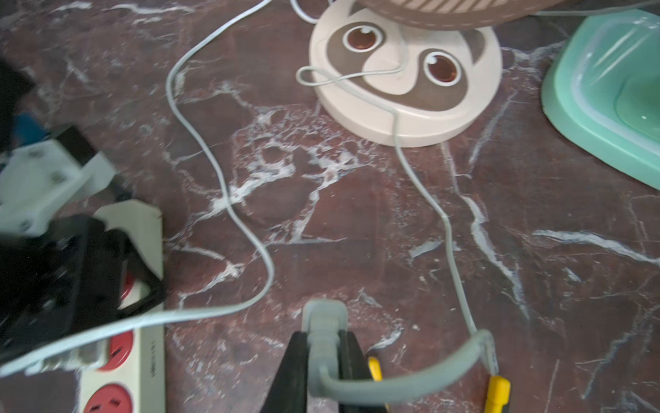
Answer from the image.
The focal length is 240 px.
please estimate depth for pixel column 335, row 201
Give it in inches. Roughly 10.0 inches.
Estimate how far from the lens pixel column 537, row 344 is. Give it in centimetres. Roughly 21.7 centimetres.
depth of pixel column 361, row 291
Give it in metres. Roughly 0.229 metres.
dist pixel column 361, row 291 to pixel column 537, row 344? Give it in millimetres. Roughly 155 millimetres.
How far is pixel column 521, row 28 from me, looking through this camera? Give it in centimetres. Roughly 32.3 centimetres.
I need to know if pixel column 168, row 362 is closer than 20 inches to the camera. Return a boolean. True
